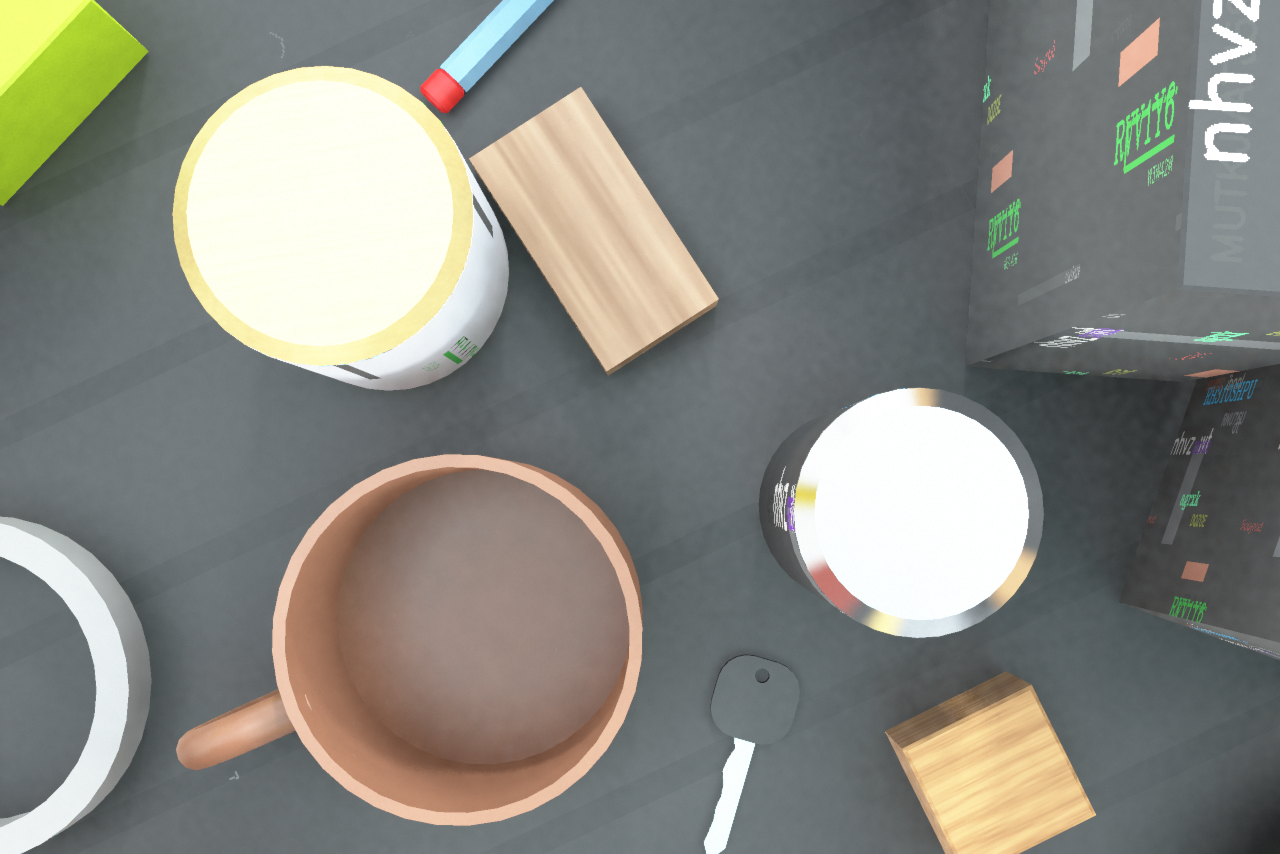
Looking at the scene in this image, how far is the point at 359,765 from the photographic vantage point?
0.47 metres

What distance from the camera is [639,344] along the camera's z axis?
0.52 metres

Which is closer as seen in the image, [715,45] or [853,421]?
[853,421]

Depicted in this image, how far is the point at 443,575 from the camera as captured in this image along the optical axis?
53.9 centimetres

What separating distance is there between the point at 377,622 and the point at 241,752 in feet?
0.25

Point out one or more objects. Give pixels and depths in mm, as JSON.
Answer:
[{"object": "key", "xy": [748, 725], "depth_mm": 539}, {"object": "mug", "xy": [449, 642], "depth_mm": 539}]

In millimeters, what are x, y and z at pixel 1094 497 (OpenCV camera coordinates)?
(127, 20, 544)

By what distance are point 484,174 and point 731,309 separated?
0.08 m

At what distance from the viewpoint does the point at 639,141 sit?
54.7 centimetres

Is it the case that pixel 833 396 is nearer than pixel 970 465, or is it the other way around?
pixel 970 465

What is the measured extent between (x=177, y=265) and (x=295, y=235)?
0.440 feet

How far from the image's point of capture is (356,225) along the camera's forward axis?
424mm

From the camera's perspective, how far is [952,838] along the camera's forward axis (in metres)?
0.50

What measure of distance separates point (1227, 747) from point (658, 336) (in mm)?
195

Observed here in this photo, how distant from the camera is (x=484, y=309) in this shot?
0.50 m

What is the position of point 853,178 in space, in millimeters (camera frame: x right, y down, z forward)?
(60, -70, 546)

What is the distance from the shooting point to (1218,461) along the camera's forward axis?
1.624ft

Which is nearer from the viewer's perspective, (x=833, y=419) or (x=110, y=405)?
(x=833, y=419)
